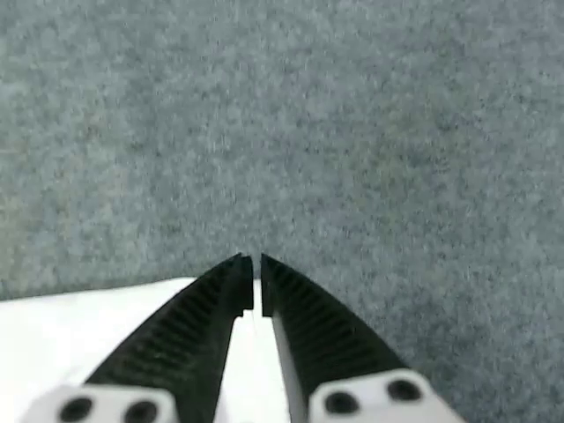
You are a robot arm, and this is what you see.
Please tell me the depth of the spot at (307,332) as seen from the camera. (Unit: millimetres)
It's roughly 96 mm from the lens.
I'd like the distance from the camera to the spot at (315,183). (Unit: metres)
It's 0.244 m away.
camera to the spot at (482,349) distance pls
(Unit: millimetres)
It's roughly 230 mm from the lens.
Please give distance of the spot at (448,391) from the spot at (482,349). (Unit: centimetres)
That's roughly 3.1 cm.
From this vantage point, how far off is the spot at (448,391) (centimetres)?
About 22.6 cm.
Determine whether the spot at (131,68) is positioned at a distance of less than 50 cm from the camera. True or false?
true
